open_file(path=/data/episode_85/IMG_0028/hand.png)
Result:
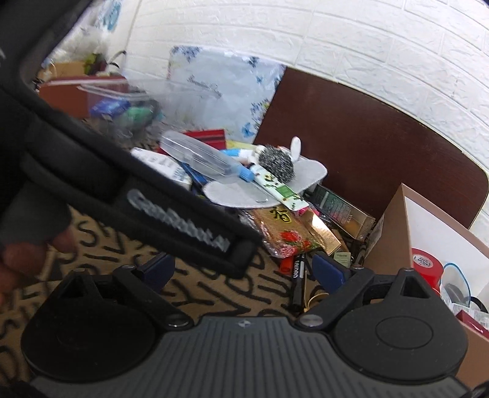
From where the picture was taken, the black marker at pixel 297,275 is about 24 cm away.
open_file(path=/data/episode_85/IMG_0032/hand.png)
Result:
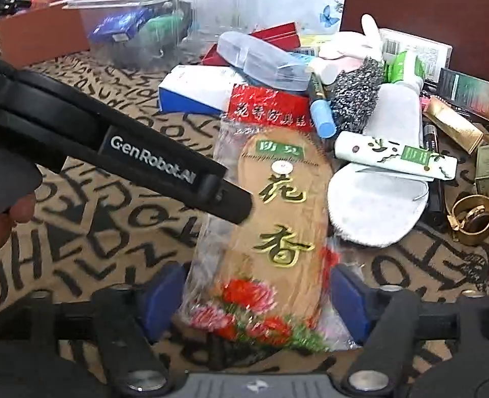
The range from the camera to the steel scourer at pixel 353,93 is 31 cm.
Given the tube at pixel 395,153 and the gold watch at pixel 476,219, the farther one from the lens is the tube.
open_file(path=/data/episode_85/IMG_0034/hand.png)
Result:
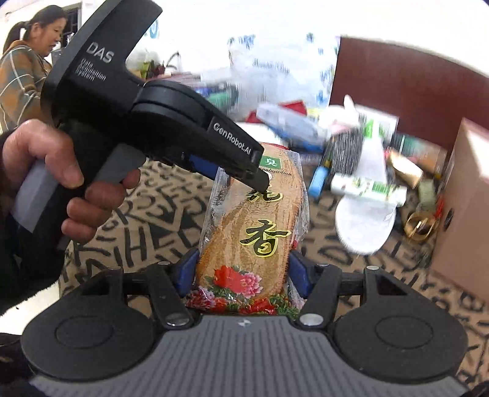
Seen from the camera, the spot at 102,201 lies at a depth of 12 cm.
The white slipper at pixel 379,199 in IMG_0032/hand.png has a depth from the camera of 26 cm.
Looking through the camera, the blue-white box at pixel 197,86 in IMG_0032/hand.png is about 39 cm away.
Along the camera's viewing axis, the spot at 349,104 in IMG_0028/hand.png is 37 cm out.
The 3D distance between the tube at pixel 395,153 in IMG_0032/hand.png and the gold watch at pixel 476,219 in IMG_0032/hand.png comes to 8 cm.
